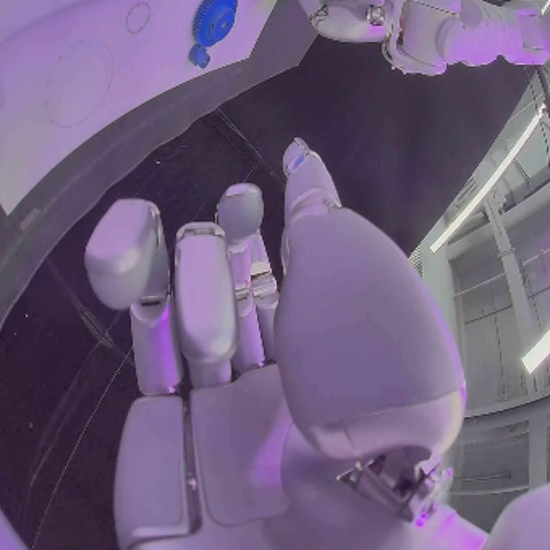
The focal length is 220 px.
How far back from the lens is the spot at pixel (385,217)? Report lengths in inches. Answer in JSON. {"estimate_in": 39.6}
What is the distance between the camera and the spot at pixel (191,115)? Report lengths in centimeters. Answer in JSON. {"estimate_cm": 31.2}
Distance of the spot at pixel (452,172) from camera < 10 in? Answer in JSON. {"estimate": false}
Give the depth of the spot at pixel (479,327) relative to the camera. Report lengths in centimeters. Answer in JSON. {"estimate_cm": 181.1}
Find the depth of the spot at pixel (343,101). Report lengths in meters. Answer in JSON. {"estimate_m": 0.717}
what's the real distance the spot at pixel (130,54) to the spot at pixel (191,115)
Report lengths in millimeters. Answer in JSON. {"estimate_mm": 195}
